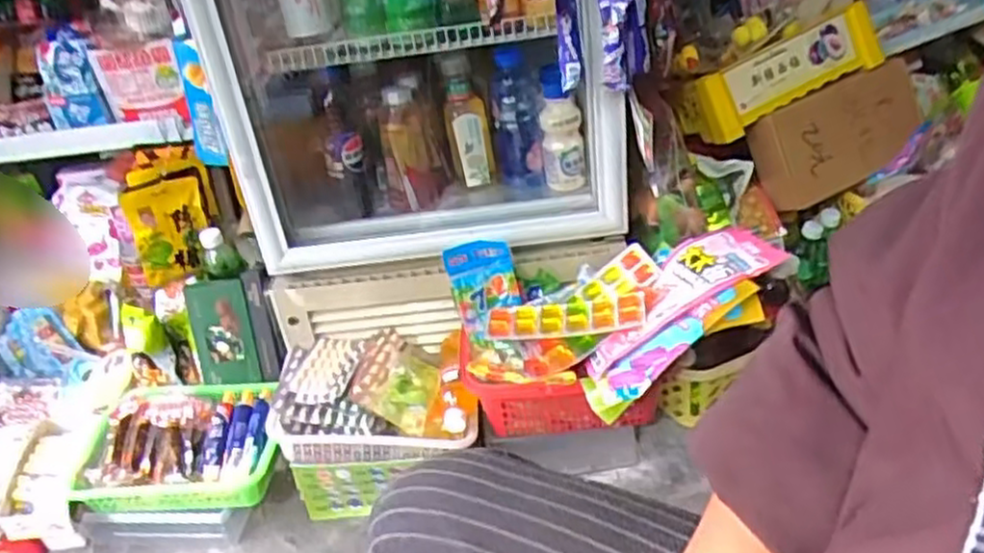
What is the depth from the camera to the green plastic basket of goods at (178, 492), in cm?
106.1
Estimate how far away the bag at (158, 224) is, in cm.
111.0
